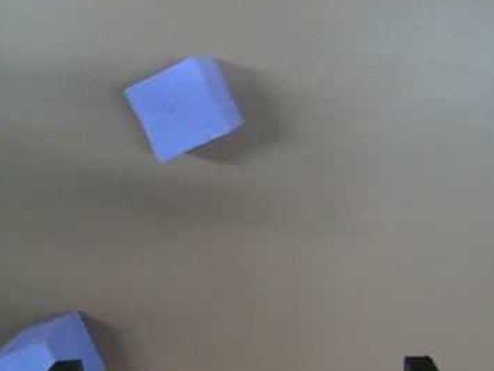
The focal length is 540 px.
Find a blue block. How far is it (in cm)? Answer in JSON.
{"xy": [184, 105], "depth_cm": 37.3}
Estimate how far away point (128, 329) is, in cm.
48.1
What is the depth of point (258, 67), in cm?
42.5
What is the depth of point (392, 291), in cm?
44.8
